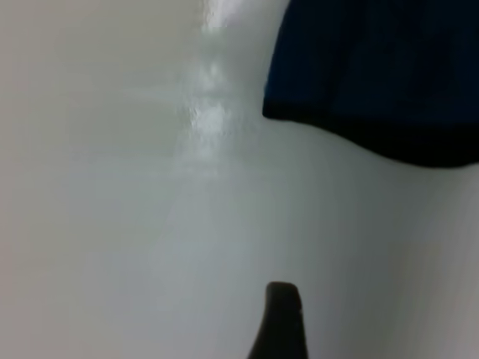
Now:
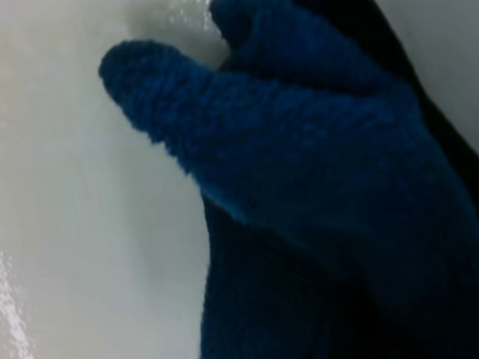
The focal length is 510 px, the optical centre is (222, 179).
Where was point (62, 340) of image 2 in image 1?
[246, 19]
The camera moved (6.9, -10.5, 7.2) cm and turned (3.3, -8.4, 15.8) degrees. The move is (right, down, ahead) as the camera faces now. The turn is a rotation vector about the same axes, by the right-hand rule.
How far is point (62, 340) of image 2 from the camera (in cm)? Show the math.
Same point in image 1: (246, 19)
Lens distortion: small
With the camera's turn undone = (246, 19) rotated by (-3.3, 8.4, -15.8) degrees = (279, 38)
Parallax in y = 38 − 340 = -302 px
Pixels from centre = 38 − 179 = -141 px
Depth = (focal length × move down − pixels from centre × move ahead) / parallax = (510 × (-10.5) − (-141) × 7.2) / (-302) = (-5355 − (-1015.2)) / (-302) = -4339.8 / (-302) = 14.4 cm
